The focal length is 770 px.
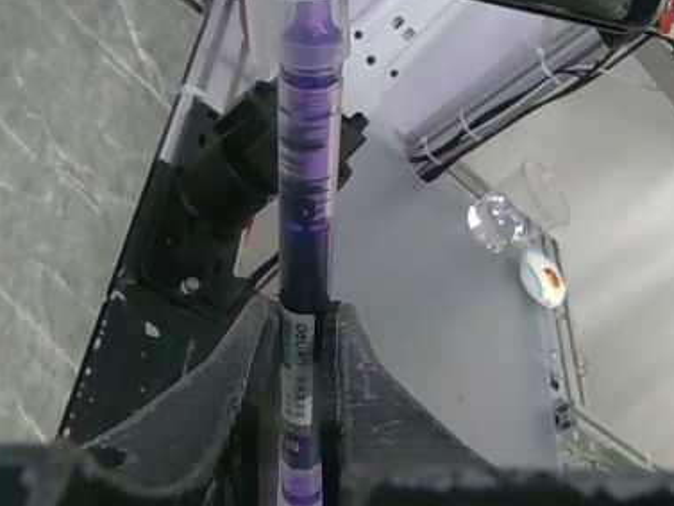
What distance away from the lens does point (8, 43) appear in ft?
1.77

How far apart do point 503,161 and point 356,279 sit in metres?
0.44

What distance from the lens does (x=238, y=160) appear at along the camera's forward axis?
1.778ft

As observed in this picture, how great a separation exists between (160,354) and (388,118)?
0.47m

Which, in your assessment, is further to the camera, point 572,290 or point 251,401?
point 572,290

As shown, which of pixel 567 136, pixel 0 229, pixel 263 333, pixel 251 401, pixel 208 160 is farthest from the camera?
pixel 567 136

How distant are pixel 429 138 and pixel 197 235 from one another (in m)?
0.39

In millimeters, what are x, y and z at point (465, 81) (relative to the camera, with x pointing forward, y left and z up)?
(841, -141, 189)

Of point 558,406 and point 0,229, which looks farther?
point 558,406

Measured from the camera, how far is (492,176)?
1.04 meters

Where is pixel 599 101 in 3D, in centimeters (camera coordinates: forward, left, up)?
(103.5, -35.6, 20.6)

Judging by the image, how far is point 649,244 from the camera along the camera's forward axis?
4.240ft

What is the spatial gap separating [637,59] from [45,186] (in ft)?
2.06

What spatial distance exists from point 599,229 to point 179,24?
0.81 metres

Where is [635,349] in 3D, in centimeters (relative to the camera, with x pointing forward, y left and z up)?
(154.2, -59.6, -19.2)

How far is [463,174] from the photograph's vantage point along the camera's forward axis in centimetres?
97.2

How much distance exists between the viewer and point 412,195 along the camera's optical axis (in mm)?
848

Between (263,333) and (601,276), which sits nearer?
(263,333)

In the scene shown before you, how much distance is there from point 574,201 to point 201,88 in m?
0.71

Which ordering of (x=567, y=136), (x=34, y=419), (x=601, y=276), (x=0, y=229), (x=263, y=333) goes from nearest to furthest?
(x=263, y=333) < (x=34, y=419) < (x=0, y=229) < (x=567, y=136) < (x=601, y=276)

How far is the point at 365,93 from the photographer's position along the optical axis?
507mm

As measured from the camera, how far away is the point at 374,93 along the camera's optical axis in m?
0.51

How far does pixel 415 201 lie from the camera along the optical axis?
0.85 meters
